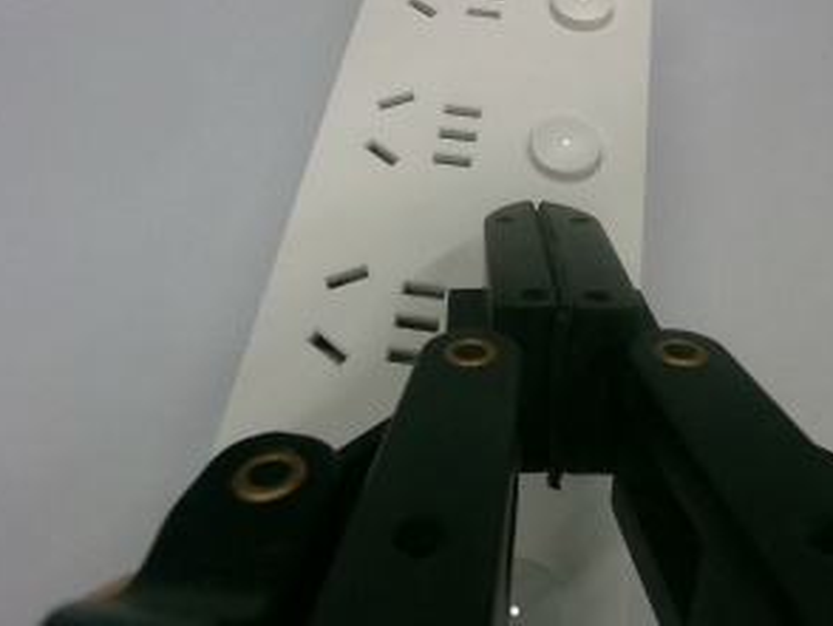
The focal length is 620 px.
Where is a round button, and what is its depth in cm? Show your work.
Location: (562, 148)
Edges: (531, 148), (602, 148)
Apparent size = 602 - 531 = 71 px
Real size ~ 1.5 cm
Depth = focal length * real size / apparent size = 620 * 1.5 / 71 = 13.1 cm
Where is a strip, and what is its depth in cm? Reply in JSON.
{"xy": [517, 60], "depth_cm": 14.0}
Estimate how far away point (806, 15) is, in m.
0.19
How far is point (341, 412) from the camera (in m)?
0.10
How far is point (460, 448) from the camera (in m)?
0.06
